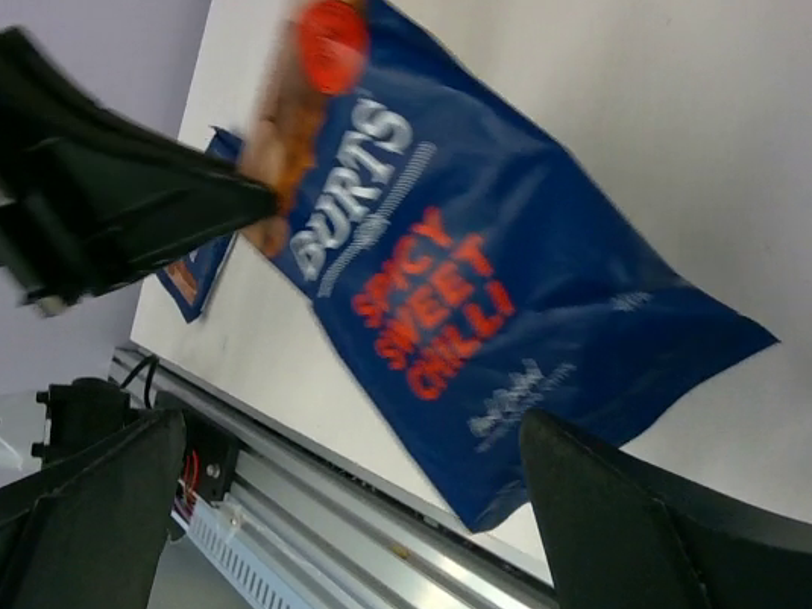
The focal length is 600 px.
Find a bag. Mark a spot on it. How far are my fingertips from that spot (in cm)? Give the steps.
Where the fingertips would meet: pixel (349, 418), depth ≈ 14.9 cm
Bag: pixel (483, 289), depth ≈ 18.1 cm
Forward = object depth - fingertip depth = 18.1 - 14.9 = 3.2 cm
Right of the fingertips ≈ 4.0 cm
Down from the fingertips ≈ -3.5 cm
Total distance = √(forward² + right² + down²) = √(3.2² + 4.0² + (-3.5)²) = 6.2 cm
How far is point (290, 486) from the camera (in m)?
0.481
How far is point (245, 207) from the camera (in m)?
0.246
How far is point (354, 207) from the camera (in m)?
0.218
